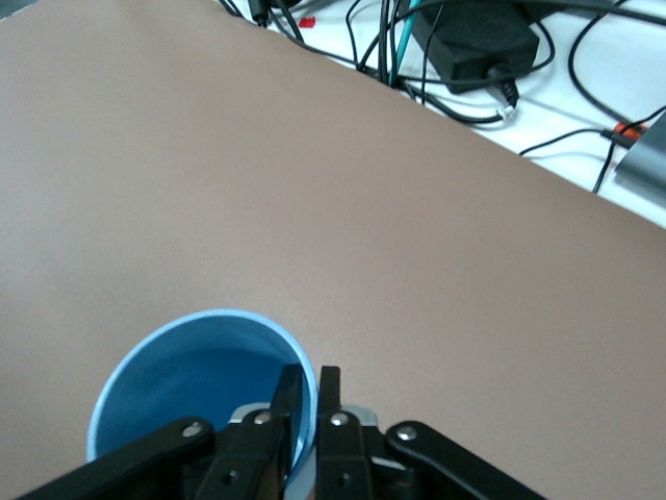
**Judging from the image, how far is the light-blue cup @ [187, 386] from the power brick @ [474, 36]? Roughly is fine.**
38 cm

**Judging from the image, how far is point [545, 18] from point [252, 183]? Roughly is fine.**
36 cm

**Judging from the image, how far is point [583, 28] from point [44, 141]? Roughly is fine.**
56 cm

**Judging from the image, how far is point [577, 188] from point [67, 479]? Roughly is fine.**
34 cm

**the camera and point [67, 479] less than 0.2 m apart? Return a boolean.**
true

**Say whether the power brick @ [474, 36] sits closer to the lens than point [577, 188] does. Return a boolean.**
false

